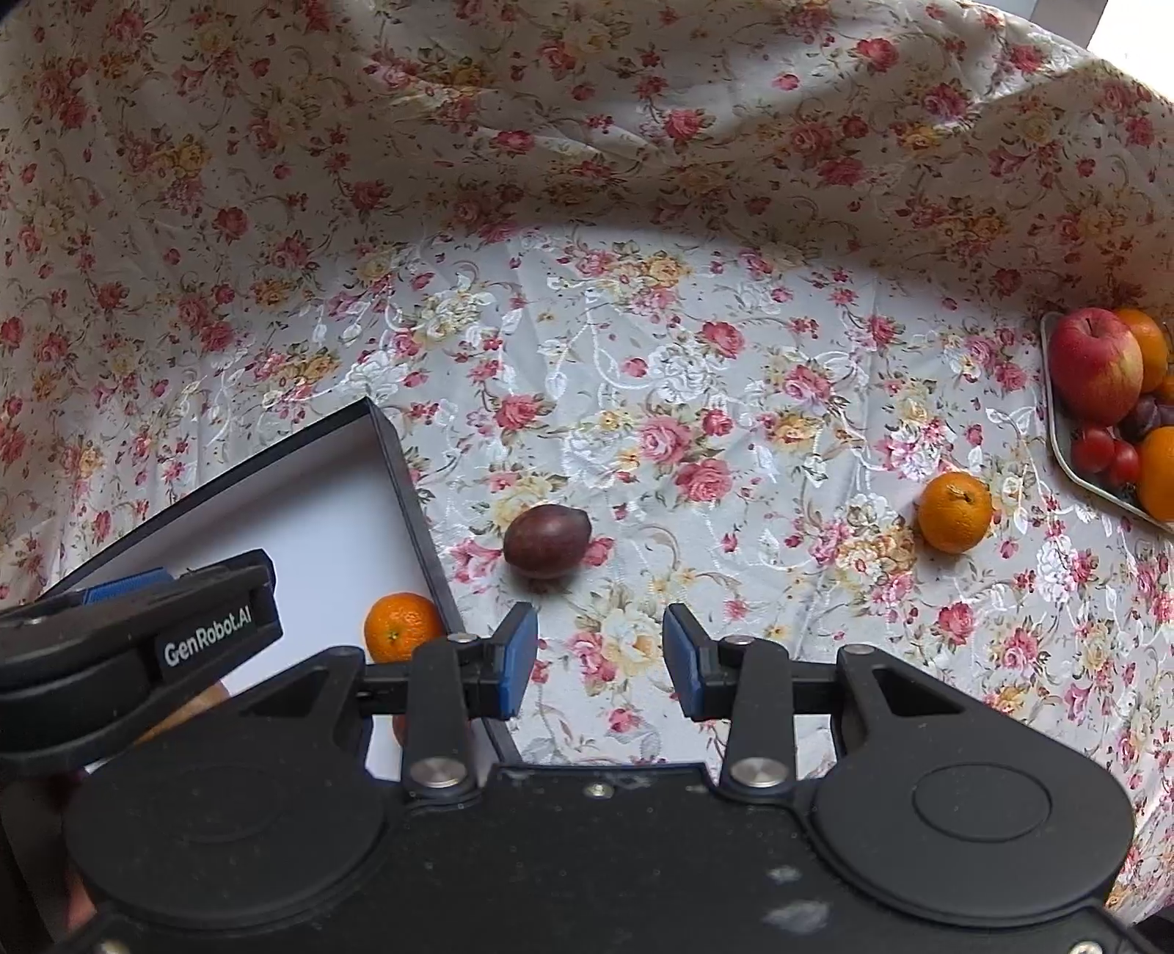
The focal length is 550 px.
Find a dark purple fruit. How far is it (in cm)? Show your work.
Position in the image: (547, 541)
Opposite edges: (510, 564), (590, 522)
Span in pixels = sqrt((590 - 510)^2 + (564 - 522)^2) = 90 px
Physical span ≈ 4.1 cm
Depth = focal length * physical span / span in pixels = 550 * 4.1 / 90 = 25.1 cm
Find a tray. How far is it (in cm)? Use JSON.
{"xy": [1057, 434], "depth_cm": 27.3}
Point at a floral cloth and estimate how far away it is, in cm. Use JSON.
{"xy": [588, 221], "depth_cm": 34.5}
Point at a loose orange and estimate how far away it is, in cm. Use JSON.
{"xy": [954, 512], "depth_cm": 23.3}
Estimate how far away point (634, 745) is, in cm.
23.3
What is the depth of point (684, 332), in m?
0.309
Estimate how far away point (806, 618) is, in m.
0.249
